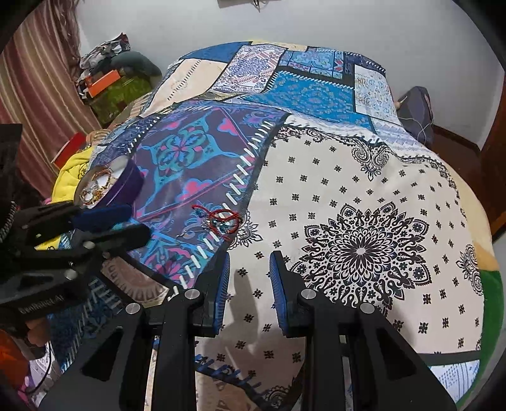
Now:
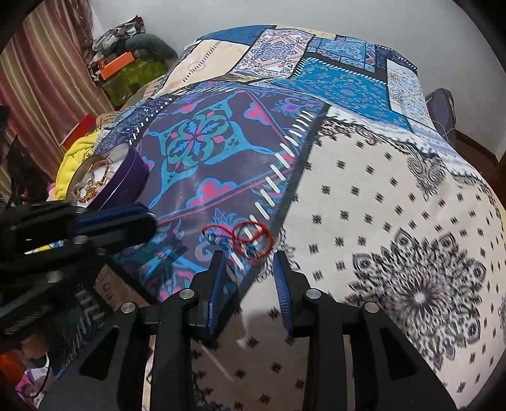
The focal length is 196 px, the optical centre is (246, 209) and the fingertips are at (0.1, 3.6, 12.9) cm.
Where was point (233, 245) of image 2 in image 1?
[210, 226]
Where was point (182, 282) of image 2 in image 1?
[173, 255]
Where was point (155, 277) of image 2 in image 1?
[152, 255]
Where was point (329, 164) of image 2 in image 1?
[282, 160]
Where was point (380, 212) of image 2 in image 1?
[326, 193]
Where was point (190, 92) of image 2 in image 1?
[174, 111]
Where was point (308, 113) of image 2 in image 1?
[269, 123]
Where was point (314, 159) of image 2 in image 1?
[270, 157]
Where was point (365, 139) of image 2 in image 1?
[313, 138]
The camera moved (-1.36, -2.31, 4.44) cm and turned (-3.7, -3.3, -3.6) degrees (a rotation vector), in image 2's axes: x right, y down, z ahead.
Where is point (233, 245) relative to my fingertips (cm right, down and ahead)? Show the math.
Match in image 1: (210, 226)
Lens distortion: small
Without the rotation = (210, 226) rotated by (3.7, 3.3, 3.6) degrees = (221, 211)
Shift in y = 211 - 245 = -34 px
Pixels from centre = 211 - 209 = 2 px
Depth = (focal length × move down - pixels from centre × move ahead) / shift = (196 × (-2.31) - 2 × 4.44) / (-34) = (-452.76 - 8.88) / (-34) = -461.64 / (-34) = 13.6 cm
Right of the camera = (x - centre x) × depth / focal length = (233 - 246) × 13.6 / 196 = -0.9 cm
Down from the camera = (y - centre y) × depth / focal length = (245 - 209) × 13.6 / 196 = 2.5 cm
Offset = (right, down, depth) - fingertips = (-0.9, 2.5, 13.6) - (0.1, 3.6, 12.9) = (-1.0, -1.1, 0.7) cm
Between the fingers? maybe
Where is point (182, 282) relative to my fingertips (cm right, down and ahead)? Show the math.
Match in image 1: (173, 255)
Lens distortion: small
Without the rotation = (173, 255) rotated by (3.7, 3.3, 3.6) degrees = (184, 237)
Shift in y = 237 - 282 = -45 px
Pixels from centre = 237 - 209 = 28 px
Depth = (focal length × move down - pixels from centre × move ahead) / shift = (196 × (-2.31) - 28 × 4.44) / (-45) = (-452.76 - 124.32) / (-45) = -577.08 / (-45) = 12.8 cm
Right of the camera ≈ -4.6 cm
Down from the camera ≈ 5.2 cm
Offset = (right, down, depth) - fingertips = (-4.6, 5.2, 12.8) - (0.1, 3.6, 12.9) = (-4.7, 1.6, -0.1) cm
Between the fingers? maybe
